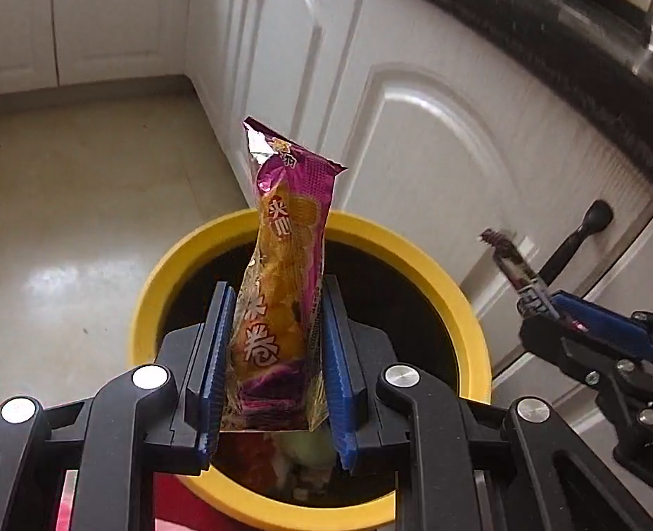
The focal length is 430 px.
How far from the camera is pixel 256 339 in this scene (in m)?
0.10

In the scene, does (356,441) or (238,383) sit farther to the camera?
(238,383)

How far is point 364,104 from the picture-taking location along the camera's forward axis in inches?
19.56

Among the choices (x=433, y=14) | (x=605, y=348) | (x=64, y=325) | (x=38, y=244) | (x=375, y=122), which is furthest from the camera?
(x=38, y=244)

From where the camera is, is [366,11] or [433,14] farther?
[366,11]

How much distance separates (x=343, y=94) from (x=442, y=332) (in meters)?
0.33

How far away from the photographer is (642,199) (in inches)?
9.37

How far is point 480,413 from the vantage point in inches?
3.21

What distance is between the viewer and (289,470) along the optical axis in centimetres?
43.1

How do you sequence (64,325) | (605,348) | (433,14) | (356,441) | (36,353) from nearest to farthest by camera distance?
(356,441)
(605,348)
(433,14)
(36,353)
(64,325)

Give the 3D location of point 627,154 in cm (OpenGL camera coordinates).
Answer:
(21.1, 6.4, -24.0)

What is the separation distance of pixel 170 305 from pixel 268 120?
54.8cm

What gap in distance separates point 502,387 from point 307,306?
355 mm

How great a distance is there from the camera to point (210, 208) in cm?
106.1

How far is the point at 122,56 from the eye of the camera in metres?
1.09

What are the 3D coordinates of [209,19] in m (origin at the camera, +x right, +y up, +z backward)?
(-0.288, 0.619, -0.942)

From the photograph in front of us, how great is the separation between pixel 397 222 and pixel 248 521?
359 millimetres

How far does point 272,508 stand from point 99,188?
1.02 m

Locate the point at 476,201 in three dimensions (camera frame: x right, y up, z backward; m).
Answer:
(0.139, 0.054, -0.381)

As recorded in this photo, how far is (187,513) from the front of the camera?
422mm

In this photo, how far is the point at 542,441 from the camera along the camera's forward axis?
0.07 metres

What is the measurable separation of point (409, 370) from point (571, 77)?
0.25 m

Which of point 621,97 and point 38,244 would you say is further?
point 38,244
